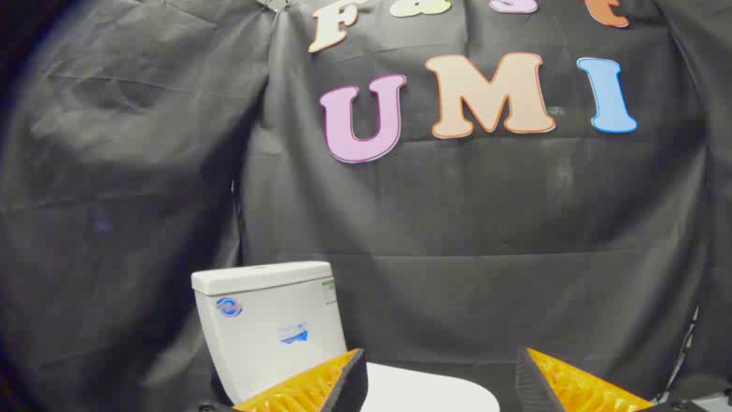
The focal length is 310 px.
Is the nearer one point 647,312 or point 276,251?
point 647,312

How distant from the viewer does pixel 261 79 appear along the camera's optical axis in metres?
1.095

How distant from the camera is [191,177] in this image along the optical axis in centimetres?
82.2

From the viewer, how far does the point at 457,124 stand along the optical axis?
0.787 metres

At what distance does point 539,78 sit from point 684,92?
1.784ft

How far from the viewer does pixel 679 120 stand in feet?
1.722

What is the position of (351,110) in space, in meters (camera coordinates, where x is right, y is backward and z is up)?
(-0.061, -0.954, 0.351)

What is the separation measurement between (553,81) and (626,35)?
43.1 centimetres

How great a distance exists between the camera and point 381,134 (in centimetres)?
89.8

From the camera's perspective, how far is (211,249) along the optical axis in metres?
0.898

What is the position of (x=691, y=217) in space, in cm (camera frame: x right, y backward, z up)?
(91.3, -50.2, -0.1)

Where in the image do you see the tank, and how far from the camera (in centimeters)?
[269,323], 58.0 centimeters

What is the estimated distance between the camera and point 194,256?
816mm

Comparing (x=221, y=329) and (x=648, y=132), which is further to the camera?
(x=648, y=132)

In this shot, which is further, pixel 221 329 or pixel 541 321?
pixel 541 321

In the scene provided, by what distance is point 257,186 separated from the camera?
1056mm

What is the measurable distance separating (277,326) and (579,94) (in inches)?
40.53

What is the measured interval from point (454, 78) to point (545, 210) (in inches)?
19.75
